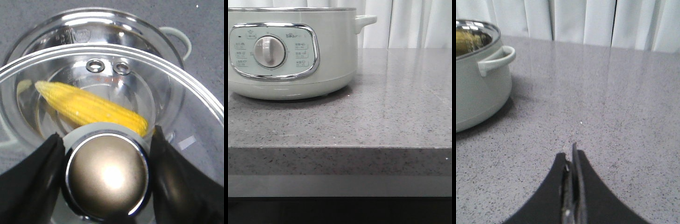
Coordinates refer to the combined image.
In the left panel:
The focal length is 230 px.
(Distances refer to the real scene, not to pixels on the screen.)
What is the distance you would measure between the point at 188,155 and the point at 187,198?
33.2 centimetres

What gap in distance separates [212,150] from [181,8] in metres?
0.379

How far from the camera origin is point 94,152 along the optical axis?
114 mm

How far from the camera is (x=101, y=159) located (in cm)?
11.2

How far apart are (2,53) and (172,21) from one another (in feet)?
1.286

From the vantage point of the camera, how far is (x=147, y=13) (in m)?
0.557

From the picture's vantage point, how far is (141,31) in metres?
0.340

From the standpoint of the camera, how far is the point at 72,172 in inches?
4.28

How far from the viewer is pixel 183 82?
0.200m

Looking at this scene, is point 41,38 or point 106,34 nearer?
point 41,38

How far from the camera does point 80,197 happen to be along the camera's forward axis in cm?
10.4

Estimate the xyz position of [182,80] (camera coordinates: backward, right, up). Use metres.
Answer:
(-0.202, 0.062, 0.028)

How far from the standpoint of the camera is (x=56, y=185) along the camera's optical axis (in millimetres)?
105

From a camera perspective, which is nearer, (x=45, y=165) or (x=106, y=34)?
(x=45, y=165)

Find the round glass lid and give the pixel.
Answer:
[112,116]

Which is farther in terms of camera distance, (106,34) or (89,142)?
(106,34)

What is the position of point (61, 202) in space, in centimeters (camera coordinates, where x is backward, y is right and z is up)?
(-11.1, -2.4, -4.2)

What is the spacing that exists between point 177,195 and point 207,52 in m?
0.476

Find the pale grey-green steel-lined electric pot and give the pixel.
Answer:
[93, 60]
